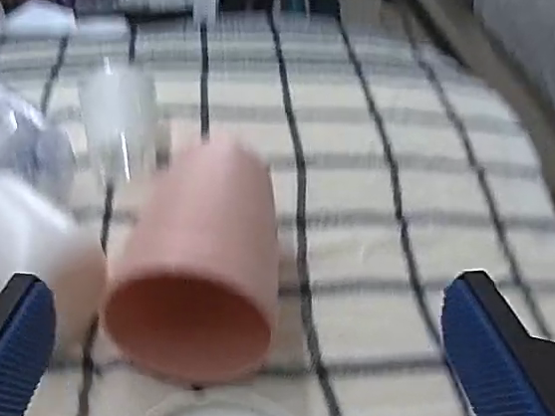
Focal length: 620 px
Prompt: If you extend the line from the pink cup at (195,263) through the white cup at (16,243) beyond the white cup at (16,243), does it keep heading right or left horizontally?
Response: left

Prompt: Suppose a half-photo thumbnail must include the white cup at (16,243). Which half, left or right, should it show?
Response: left

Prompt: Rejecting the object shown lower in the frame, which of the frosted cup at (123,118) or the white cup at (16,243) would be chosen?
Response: the frosted cup

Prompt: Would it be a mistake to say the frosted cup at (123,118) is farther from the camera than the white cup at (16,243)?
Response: no

